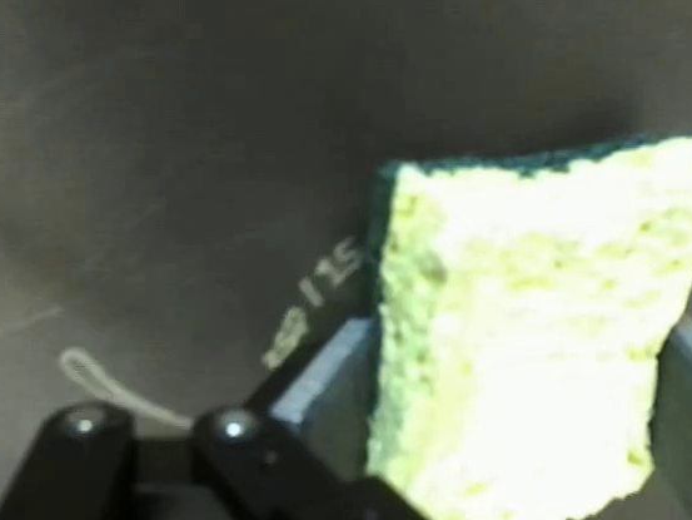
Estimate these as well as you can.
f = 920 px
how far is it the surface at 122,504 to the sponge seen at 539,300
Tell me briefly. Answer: The distance is about 6.8 cm.
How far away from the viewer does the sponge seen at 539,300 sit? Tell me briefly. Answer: Roughly 13.8 cm.
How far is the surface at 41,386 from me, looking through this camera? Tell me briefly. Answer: The depth is 15.4 cm.
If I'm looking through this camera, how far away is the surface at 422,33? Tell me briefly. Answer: Roughly 13.9 cm from the viewpoint.
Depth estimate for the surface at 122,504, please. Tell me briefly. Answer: 10.6 cm from the camera.
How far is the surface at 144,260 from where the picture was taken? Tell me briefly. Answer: I'd say 14.8 cm.
